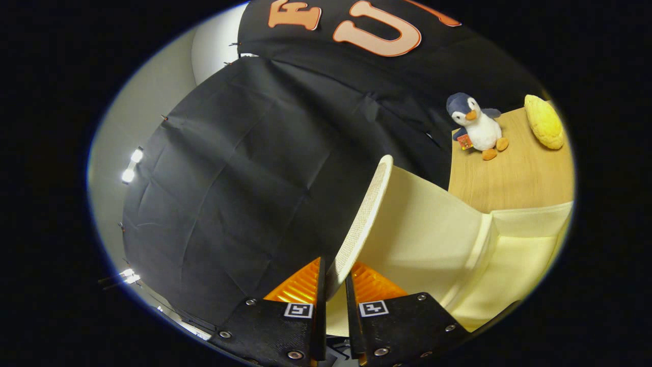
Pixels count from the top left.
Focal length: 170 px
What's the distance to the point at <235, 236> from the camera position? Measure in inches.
That's 22.5 inches.

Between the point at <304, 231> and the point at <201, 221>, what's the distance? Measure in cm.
Roughly 44.7 centimetres in a straight line.

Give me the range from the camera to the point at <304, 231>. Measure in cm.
That's 65.0 centimetres.

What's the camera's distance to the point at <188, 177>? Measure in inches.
Roughly 20.8 inches.

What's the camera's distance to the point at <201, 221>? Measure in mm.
Around 531 millimetres.

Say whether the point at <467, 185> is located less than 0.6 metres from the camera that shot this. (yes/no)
yes

